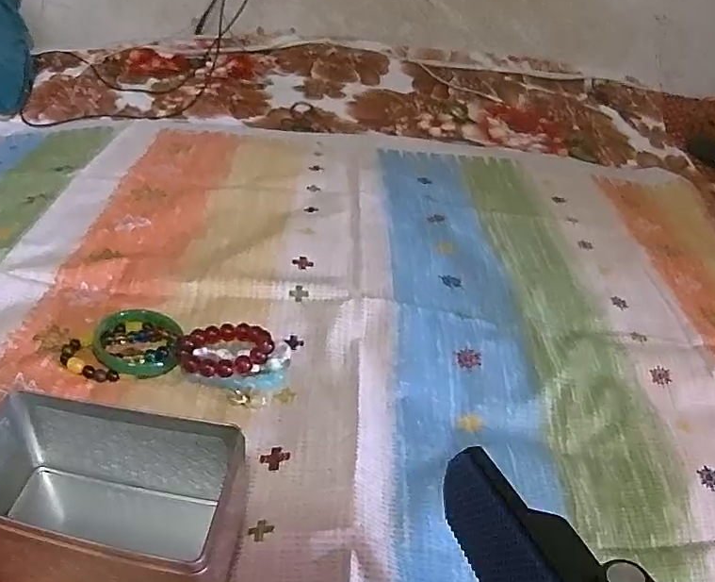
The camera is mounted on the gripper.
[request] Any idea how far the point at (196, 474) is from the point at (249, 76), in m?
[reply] 0.855 m
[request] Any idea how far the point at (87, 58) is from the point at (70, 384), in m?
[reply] 0.891 m
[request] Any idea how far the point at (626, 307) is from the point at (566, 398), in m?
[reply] 0.179 m
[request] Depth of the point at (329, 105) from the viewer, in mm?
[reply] 925 mm
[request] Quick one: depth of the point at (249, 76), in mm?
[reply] 995 mm
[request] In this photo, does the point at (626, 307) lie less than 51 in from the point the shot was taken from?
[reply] yes
